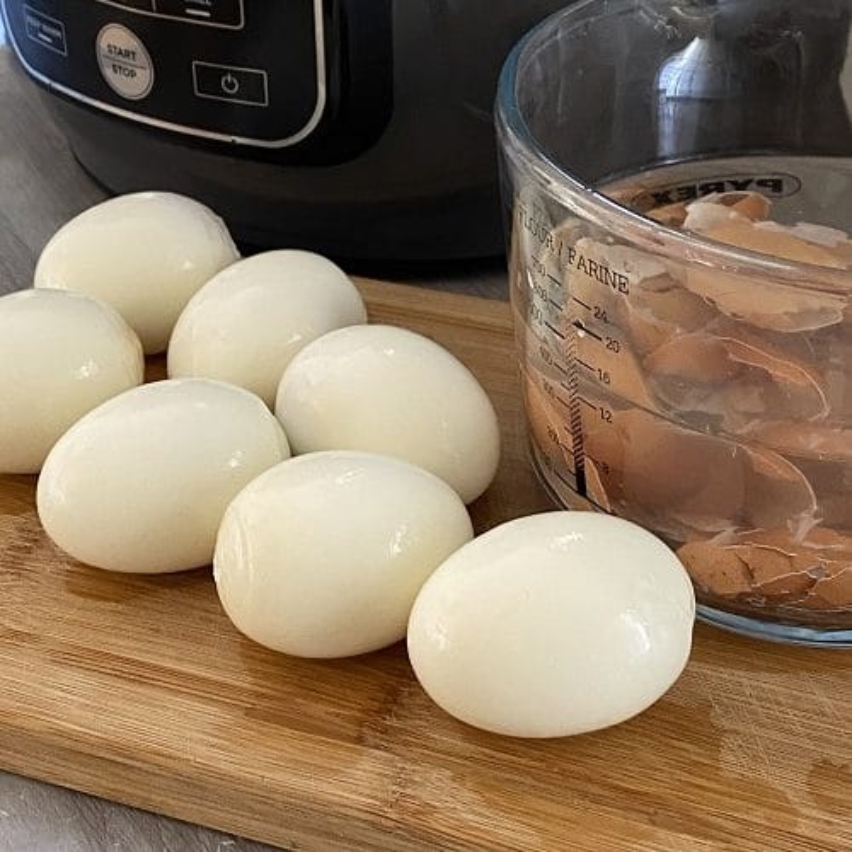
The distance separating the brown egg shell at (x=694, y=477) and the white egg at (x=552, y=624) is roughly 5.2 cm.
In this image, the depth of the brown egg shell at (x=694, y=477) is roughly 44.4 cm.
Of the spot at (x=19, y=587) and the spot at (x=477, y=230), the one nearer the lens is the spot at (x=19, y=587).
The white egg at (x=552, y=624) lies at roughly 41.0 cm from the camera.
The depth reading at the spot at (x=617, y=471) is 45.8 cm.
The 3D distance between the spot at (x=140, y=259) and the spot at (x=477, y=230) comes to 8.9 cm.
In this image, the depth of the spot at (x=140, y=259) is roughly 53.4 cm.
